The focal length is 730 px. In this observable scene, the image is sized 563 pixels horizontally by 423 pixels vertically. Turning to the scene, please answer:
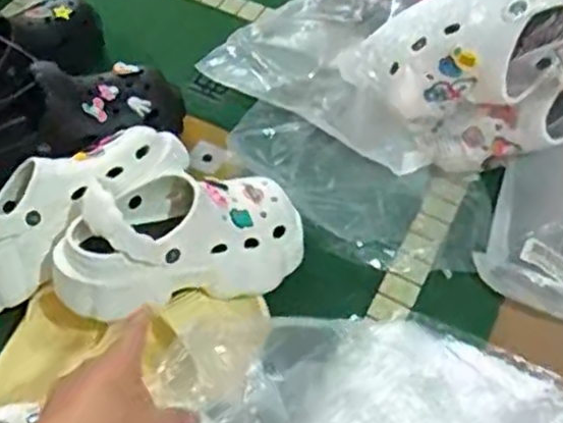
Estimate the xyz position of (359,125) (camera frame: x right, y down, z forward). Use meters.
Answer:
(0.091, -0.100, 0.866)

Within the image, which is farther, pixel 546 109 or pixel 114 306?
pixel 546 109

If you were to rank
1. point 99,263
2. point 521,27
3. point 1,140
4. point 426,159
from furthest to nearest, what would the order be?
point 426,159 → point 1,140 → point 521,27 → point 99,263

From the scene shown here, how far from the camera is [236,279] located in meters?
0.712

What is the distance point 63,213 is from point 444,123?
1.348ft

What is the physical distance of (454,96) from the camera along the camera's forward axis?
752mm

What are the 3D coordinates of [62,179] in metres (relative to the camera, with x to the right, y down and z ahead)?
(-0.212, -0.031, 0.689)

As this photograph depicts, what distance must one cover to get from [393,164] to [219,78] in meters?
0.240

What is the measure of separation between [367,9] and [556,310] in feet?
1.471

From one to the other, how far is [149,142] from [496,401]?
40.3 cm

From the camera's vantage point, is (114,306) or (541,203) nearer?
(114,306)

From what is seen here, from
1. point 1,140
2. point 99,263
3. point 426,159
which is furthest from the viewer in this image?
point 426,159

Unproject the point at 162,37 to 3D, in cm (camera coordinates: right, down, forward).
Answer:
(-17.0, -24.9, 102.5)

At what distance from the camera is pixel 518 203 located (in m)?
0.849

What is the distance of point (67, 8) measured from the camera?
0.890 metres

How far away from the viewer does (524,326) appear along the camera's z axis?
0.773 metres

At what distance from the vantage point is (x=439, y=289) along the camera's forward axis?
0.788 meters

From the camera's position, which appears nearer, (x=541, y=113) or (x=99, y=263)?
(x=99, y=263)

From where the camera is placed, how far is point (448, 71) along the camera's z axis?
73.8 cm

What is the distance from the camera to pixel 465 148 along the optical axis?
80.9cm

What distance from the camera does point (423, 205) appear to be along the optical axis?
0.835m

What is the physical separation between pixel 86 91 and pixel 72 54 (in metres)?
0.115

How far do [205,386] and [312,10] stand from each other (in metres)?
0.593
